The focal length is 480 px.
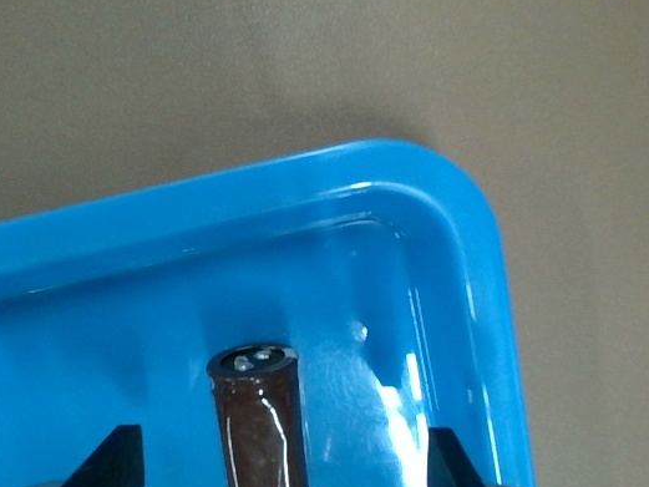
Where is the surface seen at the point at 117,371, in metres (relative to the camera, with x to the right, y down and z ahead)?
(-0.074, 0.046, 0.168)

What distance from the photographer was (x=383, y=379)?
17.3 cm

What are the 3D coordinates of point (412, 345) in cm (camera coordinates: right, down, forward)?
(3.2, 3.7, 17.2)

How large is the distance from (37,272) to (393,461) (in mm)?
139

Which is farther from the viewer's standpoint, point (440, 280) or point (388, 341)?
point (388, 341)

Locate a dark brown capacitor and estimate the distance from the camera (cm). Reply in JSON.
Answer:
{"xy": [262, 458], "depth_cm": 14.7}

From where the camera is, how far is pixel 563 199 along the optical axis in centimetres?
17.0

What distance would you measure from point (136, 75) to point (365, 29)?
75 millimetres

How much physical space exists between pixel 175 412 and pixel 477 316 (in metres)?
0.11

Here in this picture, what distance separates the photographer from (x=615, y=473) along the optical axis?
7.34 inches

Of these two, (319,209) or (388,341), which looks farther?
(388,341)

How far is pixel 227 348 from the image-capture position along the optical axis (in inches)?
6.66

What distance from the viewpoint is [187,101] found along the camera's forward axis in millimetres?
159

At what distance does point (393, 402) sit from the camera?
17.5 cm

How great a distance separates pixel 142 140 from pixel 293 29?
6.1 cm

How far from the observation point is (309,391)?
17.3 cm

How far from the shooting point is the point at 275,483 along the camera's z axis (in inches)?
5.83
